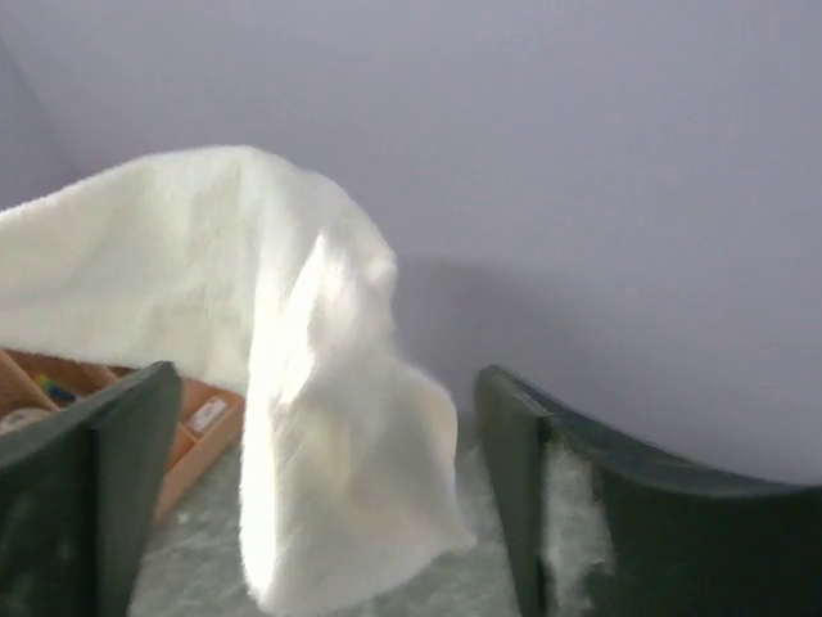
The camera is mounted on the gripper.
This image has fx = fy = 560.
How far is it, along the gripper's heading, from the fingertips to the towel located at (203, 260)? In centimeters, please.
19.4 centimeters

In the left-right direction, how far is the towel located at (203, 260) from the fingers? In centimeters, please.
Left: 9.6 centimeters

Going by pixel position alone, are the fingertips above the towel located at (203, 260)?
No

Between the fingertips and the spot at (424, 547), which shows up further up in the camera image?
The fingertips

